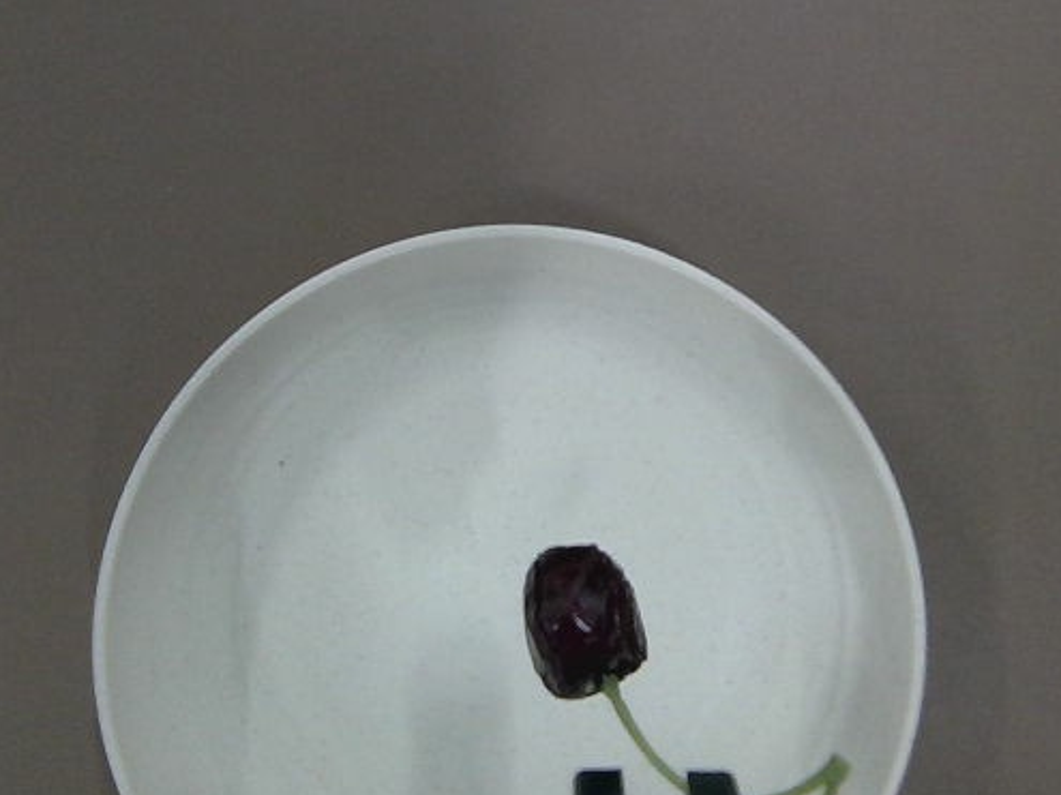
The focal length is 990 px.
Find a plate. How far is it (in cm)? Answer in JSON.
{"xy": [464, 401], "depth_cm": 26.2}
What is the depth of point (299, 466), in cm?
25.7
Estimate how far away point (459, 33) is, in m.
0.269
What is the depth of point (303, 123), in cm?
26.7
